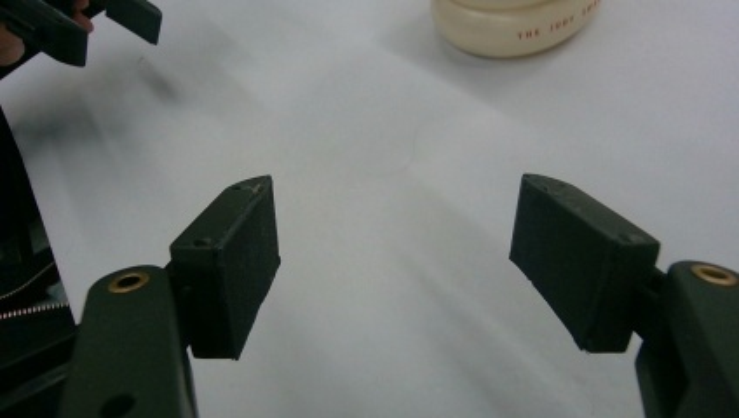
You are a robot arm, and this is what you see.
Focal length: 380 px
In the real scene, the cup seen at (523,26) and pixel (617,173) are separated by 9.6 centimetres, point to point.
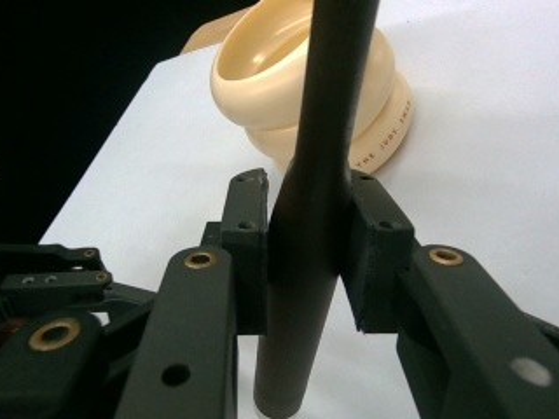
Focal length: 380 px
In the real scene, pixel (124,274) and pixel (93,177) are separated by 22.3 centimetres, point to point.
